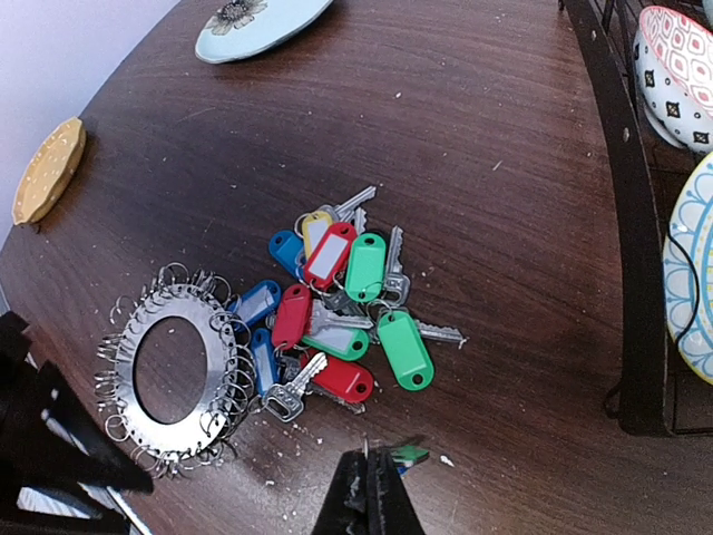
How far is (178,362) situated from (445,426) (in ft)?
0.649

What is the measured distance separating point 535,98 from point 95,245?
1.487 feet

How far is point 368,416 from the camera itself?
0.210 m

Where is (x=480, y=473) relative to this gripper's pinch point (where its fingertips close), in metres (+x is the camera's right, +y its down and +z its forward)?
(0.064, 0.060, 0.088)

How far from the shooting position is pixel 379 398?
212 millimetres

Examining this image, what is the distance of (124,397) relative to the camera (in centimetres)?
26.1

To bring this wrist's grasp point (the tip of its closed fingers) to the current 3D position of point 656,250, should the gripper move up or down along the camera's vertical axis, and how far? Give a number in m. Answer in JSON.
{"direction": "up", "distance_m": 0.061}

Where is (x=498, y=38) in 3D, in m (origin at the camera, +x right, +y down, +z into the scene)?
(0.127, -0.209, 0.292)

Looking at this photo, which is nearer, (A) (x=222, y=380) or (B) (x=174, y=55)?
(A) (x=222, y=380)

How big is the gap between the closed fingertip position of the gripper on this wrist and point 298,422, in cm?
14.1

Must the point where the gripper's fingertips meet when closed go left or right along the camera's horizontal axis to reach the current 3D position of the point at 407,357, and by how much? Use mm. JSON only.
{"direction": "right", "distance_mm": 25}

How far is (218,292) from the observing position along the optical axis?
0.272 metres

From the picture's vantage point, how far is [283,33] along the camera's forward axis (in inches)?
14.39

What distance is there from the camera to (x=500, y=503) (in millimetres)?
170

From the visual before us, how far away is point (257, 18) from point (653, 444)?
57.9 centimetres

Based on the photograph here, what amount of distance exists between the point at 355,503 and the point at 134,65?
699 mm

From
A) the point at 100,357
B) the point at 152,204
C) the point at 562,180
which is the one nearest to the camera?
the point at 562,180

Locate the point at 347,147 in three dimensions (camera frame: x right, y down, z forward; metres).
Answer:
(-0.011, -0.091, 0.287)

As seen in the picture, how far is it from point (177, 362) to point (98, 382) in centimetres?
10.7

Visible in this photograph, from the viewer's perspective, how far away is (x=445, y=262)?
231 mm

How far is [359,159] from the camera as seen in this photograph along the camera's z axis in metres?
0.279

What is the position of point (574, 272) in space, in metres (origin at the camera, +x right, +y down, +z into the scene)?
(0.129, 0.005, 0.205)

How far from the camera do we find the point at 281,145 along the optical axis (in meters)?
0.309

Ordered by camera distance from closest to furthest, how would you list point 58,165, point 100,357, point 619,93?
1. point 619,93
2. point 100,357
3. point 58,165

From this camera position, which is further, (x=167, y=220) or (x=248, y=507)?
(x=167, y=220)

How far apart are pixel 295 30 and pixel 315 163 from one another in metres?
0.180

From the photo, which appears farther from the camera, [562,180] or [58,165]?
[58,165]
